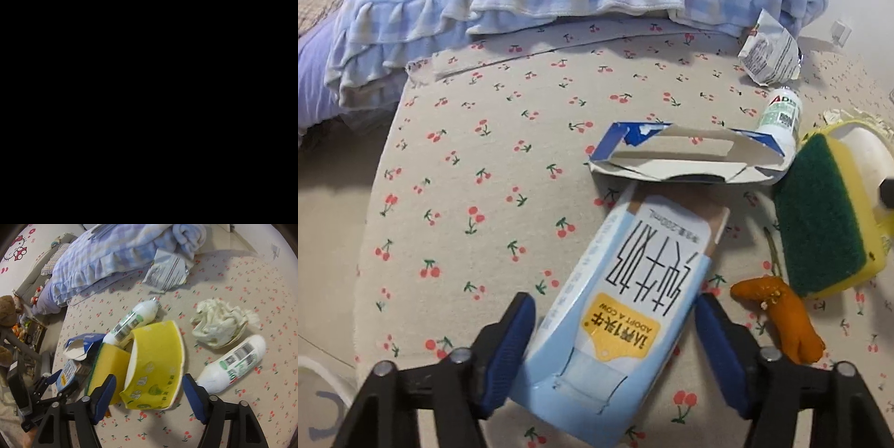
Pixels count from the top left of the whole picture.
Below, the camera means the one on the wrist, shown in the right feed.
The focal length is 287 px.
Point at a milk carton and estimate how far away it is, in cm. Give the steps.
Location: (626, 305)
Edge pixels: (570, 274), (679, 338)
Apparent size = √((679 − 570)² + (338 − 274)²) = 126 px
Real size ≈ 5.0 cm
Distance from the camera = focal length × real size ÷ apparent size = 287 × 5.0 ÷ 126 = 11.4 cm
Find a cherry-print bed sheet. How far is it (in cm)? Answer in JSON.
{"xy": [478, 175], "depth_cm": 17.1}
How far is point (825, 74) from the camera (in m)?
0.296
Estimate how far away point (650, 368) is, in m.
0.096
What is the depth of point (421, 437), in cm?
9.5
